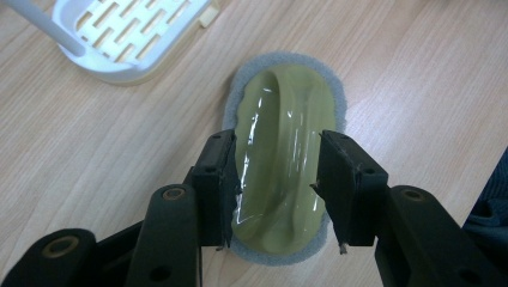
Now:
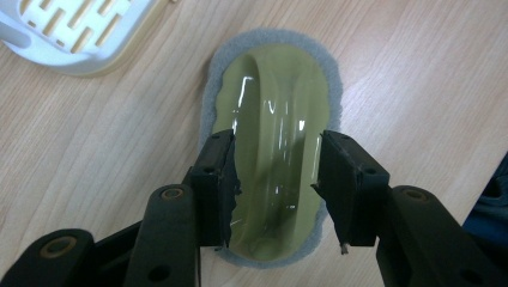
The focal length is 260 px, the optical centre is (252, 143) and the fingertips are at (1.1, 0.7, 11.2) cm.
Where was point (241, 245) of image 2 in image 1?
[254, 240]
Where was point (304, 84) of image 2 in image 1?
[315, 99]
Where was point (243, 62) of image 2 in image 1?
[263, 78]
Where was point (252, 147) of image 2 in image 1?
[269, 153]
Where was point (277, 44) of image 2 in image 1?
[292, 65]
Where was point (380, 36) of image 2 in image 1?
[378, 65]
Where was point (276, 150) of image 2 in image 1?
[291, 157]
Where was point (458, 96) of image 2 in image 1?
[447, 119]
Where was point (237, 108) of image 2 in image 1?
[256, 116]
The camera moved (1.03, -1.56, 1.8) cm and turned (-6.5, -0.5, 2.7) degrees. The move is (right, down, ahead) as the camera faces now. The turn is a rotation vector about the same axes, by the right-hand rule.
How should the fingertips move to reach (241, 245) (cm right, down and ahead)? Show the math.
Same point in image 1: (254, 240)
Lens distortion: small
With the camera's turn undone = (254, 240) rotated by (6.5, 0.5, -2.7) degrees = (260, 207)
Shift in y = 207 - 245 = -38 px
Pixels from centre = 207 - 143 = 64 px
Depth = (focal length · move down - pixels from centre · move ahead) / shift = (260 · (-1.56) - 64 · 1.8) / (-38) = (-405.6 - 115.2) / (-38) = -520.8 / (-38) = 13.7 cm
Right of the camera = (x - centre x) · depth / focal length = (241 - 252) · 13.7 / 260 = -0.6 cm
Down from the camera = (y - centre y) · depth / focal length = (245 - 143) · 13.7 / 260 = 5.4 cm
From the fingertips = (right, down, depth) - fingertips = (-0.6, 5.4, 13.7) - (1.1, 0.7, 11.2) = (-1.7, 4.7, 2.5) cm
Is that point where the fingertips would close? no
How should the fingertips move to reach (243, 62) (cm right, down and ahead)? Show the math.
Same point in image 1: (263, 78)
Lens distortion: small
With the camera's turn undone = (263, 78) rotated by (6.5, 0.5, -2.7) degrees = (262, 45)
Shift in x = 262 - 243 = 19 px
Pixels from centre = 262 - 252 = 10 px
Depth = (focal length · move right - pixels from centre · move ahead) / shift = (260 · 1.03 - 10 · 1.8) / 19 = (267.8 - 18) / 19 = 249.8 / 19 = 13.1 cm
Right of the camera = (x - centre x) · depth / focal length = (243 - 252) · 13.1 / 260 = -0.5 cm
Down from the camera = (y - centre y) · depth / focal length = (62 - 143) · 13.1 / 260 = -4.1 cm
From the fingertips = (right, down, depth) - fingertips = (-0.5, -4.1, 13.1) - (1.1, 0.7, 11.2) = (-1.6, -4.8, 1.9) cm
Is that point where the fingertips would close? no
